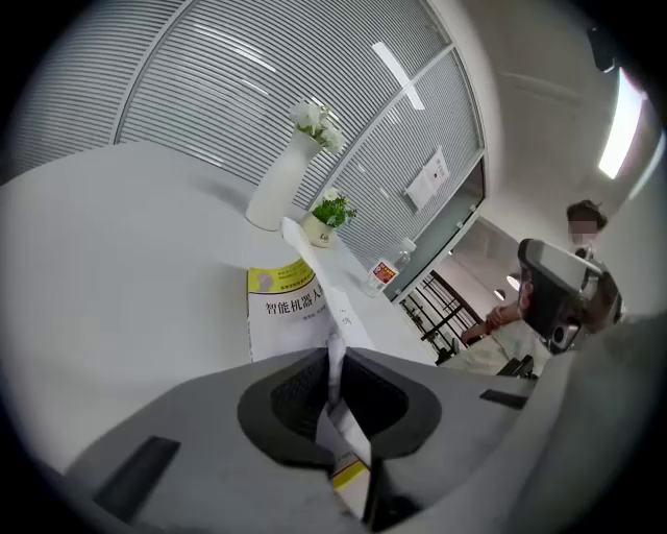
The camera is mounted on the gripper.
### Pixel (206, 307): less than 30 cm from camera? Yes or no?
yes

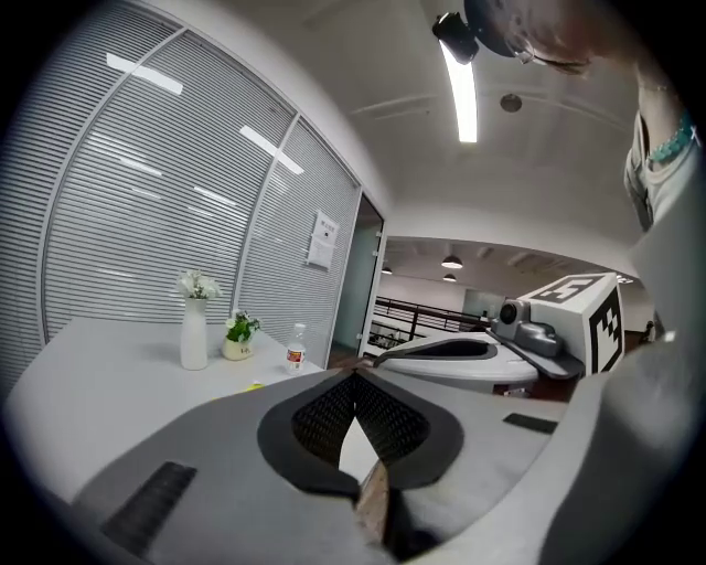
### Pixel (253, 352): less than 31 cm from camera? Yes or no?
no

